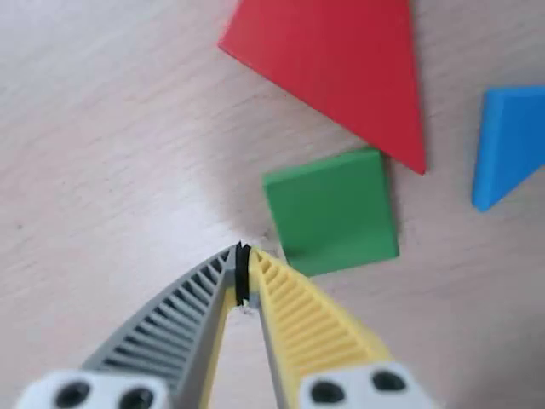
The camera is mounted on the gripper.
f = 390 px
Range to point <421, 112>?
Answer:
116 mm.
How far back from the lens is the light blue triangle at <511, 137>?
Answer:
109 mm.
I need the actual distance from the light blue triangle at <511, 137> to the red triangle at <341, 69>, not the on-screen one.
Answer:
52 mm.
Report the depth value at the green square at <332, 214>.
Answer:
124 mm.
